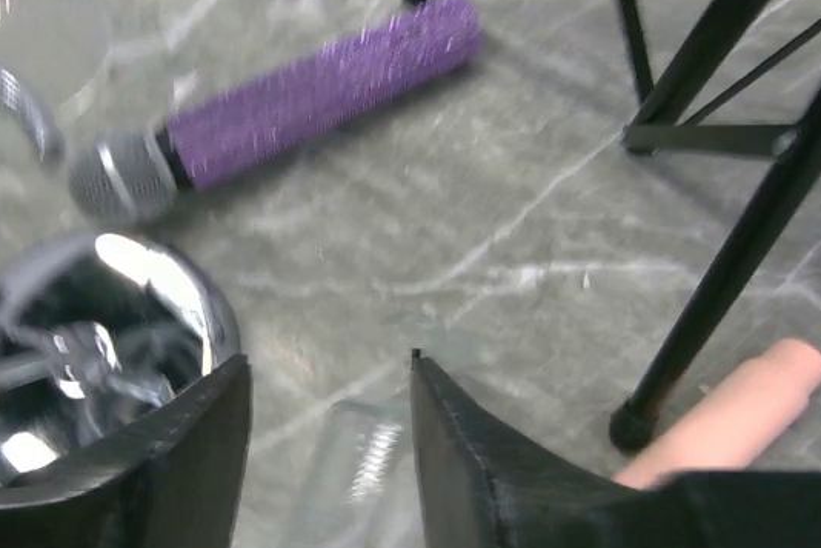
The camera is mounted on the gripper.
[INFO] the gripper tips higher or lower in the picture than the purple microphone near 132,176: Lower.
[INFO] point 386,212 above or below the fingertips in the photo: Above.
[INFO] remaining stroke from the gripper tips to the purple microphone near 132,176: 15.9 centimeters.
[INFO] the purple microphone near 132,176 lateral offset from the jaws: 10.6 centimeters to the left.
